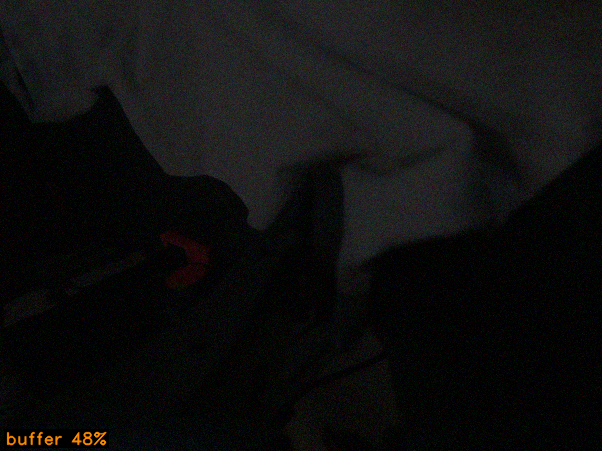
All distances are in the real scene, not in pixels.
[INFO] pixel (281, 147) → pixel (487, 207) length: 3 inches
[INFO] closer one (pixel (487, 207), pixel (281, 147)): pixel (487, 207)
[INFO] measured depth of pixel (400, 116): 4 inches
